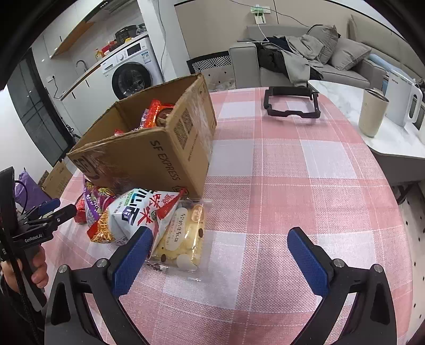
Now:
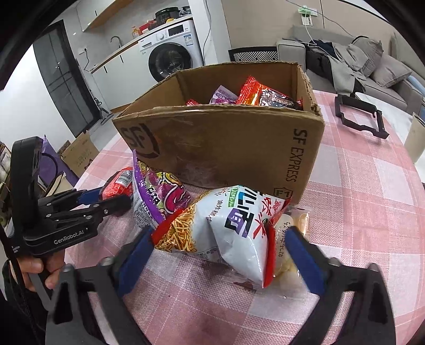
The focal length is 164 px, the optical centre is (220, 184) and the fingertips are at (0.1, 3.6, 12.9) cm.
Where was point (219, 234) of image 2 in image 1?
[121, 225]
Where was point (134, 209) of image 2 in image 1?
[86, 216]
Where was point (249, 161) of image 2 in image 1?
[144, 170]
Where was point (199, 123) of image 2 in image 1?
[106, 151]
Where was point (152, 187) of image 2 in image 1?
[95, 199]
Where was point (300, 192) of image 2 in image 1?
[193, 186]
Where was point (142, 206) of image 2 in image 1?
[89, 213]
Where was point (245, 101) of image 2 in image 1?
[149, 122]
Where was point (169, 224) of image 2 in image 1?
[97, 223]
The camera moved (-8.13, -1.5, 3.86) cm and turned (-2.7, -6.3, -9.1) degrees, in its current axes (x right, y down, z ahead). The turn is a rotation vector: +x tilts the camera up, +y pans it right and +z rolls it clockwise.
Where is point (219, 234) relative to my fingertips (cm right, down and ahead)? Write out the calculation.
In image 1: (121, 225)
Lens distortion: too large to triangulate
Depth ≈ 9.5 cm
Right of the camera = (x - centre x) · depth / focal length = (219 - 220) · 9.5 / 164 = -0.1 cm
Down from the camera = (y - centre y) · depth / focal length = (234 - 184) · 9.5 / 164 = 2.9 cm
From the fingertips = (right, down, depth) - fingertips = (-0.1, 2.9, 9.5) - (0.1, 3.6, 12.9) = (-0.2, -0.7, -3.4) cm
Between the fingers? maybe
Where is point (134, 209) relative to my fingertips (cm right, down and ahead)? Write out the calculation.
In image 1: (86, 216)
Lens distortion: too large to triangulate
Depth ≈ 13.9 cm
Right of the camera ≈ -8.3 cm
Down from the camera ≈ 2.4 cm
From the fingertips = (right, down, depth) - fingertips = (-8.3, 2.4, 13.9) - (0.1, 3.6, 12.9) = (-8.4, -1.2, 1.0) cm
Between the fingers? no
